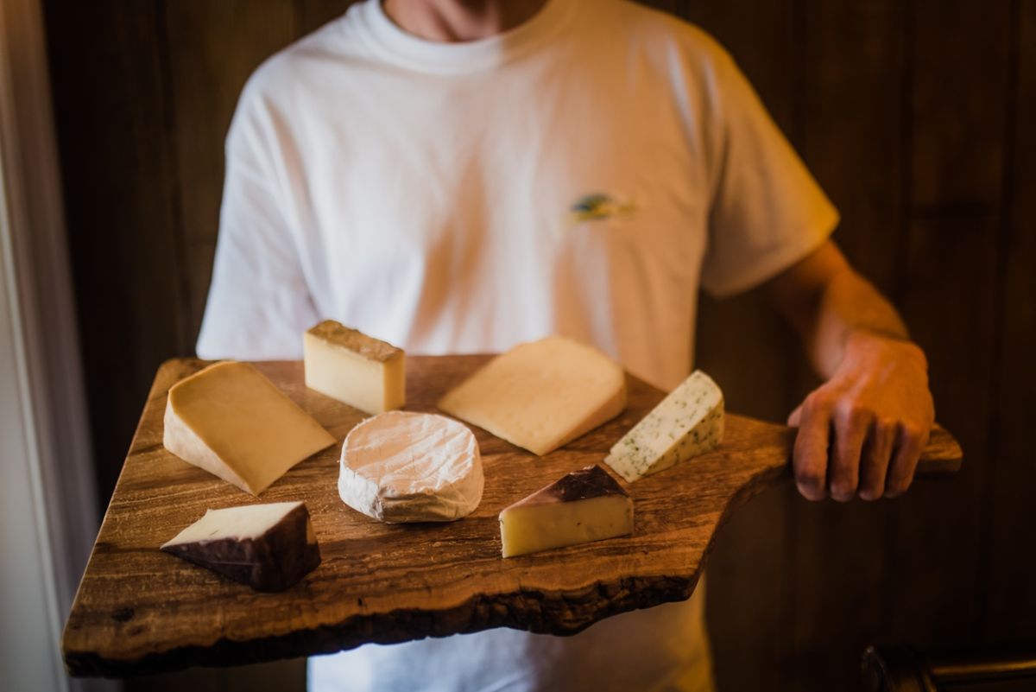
> How far from the blue cheese wedge at (x=672, y=430) is the triangular cheese slice at (x=238, y=427)?
327 mm
> please estimate depth for the triangular cheese slice at (x=238, y=427)
1023 mm
> What distance is the round soft white cheese at (x=410, y=468) from the camera at?
976 mm
> Compute the norm of the vector from the cheese wedge with dark red rind at (x=253, y=544) to the round soft white cheese at (x=410, y=468).
146 mm
> Point (x=156, y=542) is how far from point (x=286, y=473)?
120 mm
> Let me know the depth of the blue cheese wedge at (x=672, y=430).
1033 mm
> What distance separates the cheese wedge with dark red rind at (x=253, y=544) from the camera?
870 mm
